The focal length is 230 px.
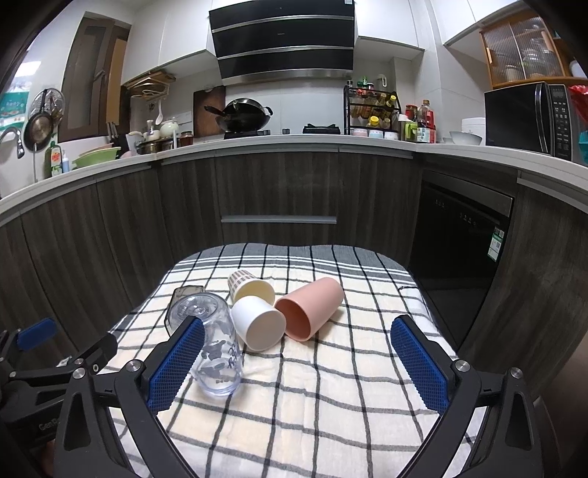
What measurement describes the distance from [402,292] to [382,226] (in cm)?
69.2

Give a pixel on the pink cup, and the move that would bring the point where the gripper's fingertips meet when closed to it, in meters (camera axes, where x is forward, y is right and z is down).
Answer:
(309,308), offset (0.175, 0.014, 0.040)

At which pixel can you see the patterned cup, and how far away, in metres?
(248,287), 0.354 metres

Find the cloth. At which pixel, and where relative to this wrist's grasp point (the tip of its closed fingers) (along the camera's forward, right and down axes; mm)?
(312,385), offset (124, 17, 133)

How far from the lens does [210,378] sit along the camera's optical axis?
20.9 cm

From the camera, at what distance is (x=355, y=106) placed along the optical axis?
115.4cm

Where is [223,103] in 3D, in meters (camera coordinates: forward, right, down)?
(1.316, -0.533, -1.074)

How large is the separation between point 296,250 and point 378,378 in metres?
0.42

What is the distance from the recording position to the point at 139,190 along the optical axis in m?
0.92

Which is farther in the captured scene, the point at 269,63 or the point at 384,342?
the point at 269,63

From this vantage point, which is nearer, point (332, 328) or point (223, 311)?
point (223, 311)

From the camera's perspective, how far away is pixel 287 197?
1.05 metres

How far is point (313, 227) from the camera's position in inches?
43.28

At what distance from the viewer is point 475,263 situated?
0.52 metres

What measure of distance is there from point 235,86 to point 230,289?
1574 mm

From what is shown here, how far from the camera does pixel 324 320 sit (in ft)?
1.08

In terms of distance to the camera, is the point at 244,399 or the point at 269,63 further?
the point at 269,63

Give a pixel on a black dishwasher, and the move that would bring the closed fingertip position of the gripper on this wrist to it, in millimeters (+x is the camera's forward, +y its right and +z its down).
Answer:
(459, 249), offset (492, 540, -47)

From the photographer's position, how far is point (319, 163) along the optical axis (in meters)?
0.97

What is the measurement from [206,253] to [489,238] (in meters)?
0.80

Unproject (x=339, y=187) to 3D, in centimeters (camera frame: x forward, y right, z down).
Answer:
(100.5, 19.1, -30.0)

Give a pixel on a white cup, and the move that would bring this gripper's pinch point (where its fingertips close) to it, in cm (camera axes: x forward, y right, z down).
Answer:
[259,324], offset (16.1, -5.2, 5.9)
